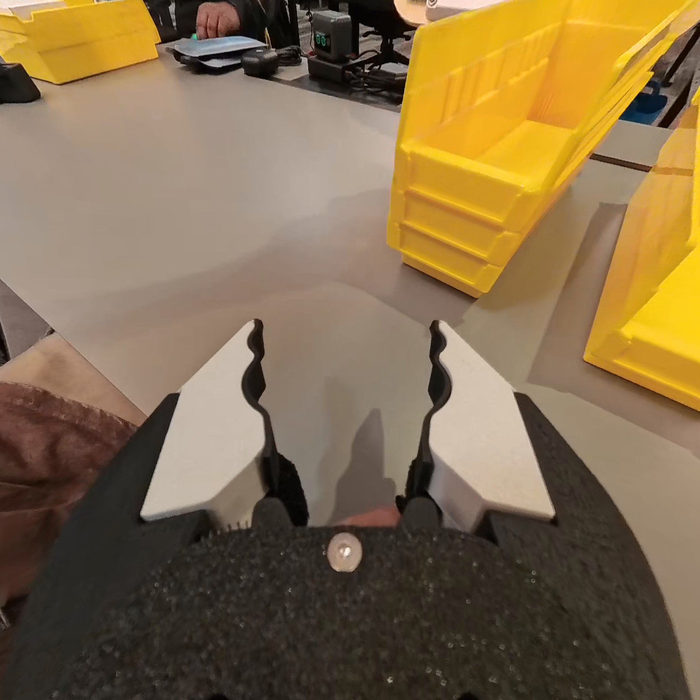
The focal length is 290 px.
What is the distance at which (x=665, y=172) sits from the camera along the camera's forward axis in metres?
0.24

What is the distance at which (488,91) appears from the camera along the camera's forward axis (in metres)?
0.25

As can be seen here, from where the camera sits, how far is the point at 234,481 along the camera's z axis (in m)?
0.06

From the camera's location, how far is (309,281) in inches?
10.68

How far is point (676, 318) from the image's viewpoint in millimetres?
242

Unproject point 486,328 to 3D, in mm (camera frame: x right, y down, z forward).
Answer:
(111, -17, 240)

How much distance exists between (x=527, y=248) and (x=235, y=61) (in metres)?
0.77

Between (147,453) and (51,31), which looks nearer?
(147,453)

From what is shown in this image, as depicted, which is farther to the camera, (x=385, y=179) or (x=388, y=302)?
(x=385, y=179)

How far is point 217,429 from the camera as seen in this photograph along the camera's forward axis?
0.252ft

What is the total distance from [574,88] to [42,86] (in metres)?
0.99

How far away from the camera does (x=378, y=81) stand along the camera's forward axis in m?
1.54

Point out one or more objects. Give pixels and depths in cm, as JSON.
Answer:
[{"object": "small dark case", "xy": [259, 60], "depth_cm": 59.7}, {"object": "brown sleeve", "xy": [45, 473], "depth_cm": 21.3}]

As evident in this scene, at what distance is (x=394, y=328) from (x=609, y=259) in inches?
9.16

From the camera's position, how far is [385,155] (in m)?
0.41

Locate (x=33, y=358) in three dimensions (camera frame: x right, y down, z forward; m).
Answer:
(-0.292, 0.008, 0.271)

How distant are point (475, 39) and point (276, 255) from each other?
0.22 m

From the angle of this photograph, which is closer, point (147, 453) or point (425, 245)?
point (147, 453)
